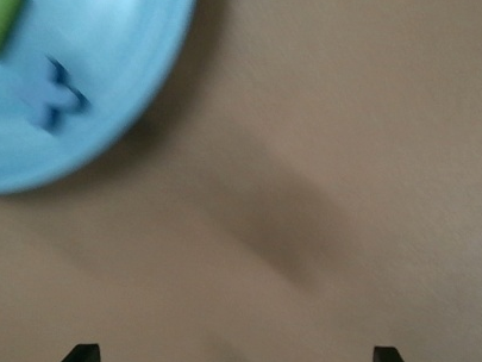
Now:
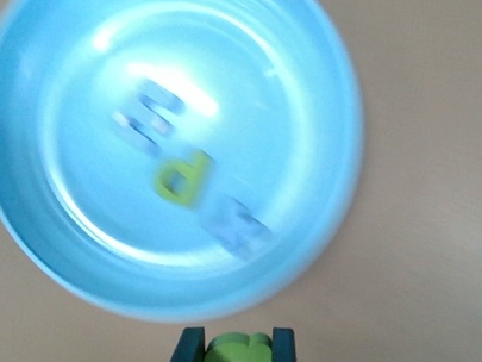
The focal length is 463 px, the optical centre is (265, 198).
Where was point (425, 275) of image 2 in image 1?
[282, 198]
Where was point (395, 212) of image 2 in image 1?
[255, 107]
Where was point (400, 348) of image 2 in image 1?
[237, 285]
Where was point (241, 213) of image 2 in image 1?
[51, 74]
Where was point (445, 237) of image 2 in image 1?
[316, 152]
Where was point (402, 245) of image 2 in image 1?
[258, 153]
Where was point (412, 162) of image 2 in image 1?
[287, 42]
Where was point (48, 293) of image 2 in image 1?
out of view
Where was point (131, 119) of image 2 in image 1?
out of view
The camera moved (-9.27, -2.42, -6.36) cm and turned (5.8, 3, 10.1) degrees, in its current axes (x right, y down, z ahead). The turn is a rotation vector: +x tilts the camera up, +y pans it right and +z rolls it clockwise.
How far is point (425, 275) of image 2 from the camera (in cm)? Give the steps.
Match in image 1: (282, 198)
Lens distortion: small
Corrected for the turn = (282, 198) rotated by (-5.8, -3, -10.1) degrees = (262, 244)
Disparity in x = 262 − 425 = -163 px
Pixels from centre = 262 − 265 = -3 px
Depth = (focal length × move right − pixels from centre × move ahead) ÷ disparity = (463 × (-9.27) − (-3) × (-6.36)) ÷ (-163) = (-4292.01 − 19.08) ÷ (-163) = -4311.09 ÷ (-163) = 26.4 cm
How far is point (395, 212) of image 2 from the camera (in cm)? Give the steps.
Match in image 1: (255, 107)
Lens distortion: small
Corrected for the turn = (255, 107) rotated by (-5.8, -3, -10.1) degrees = (220, 160)
Disparity in x = 220 − 395 = -175 px
Pixels from centre = 220 − 265 = -45 px
Depth = (focal length × move right − pixels from centre × move ahead) ÷ disparity = (463 × (-9.27) − (-45) × (-6.36)) ÷ (-175) = (-4292.01 − 286.2) ÷ (-175) = -4578.21 ÷ (-175) = 26.2 cm
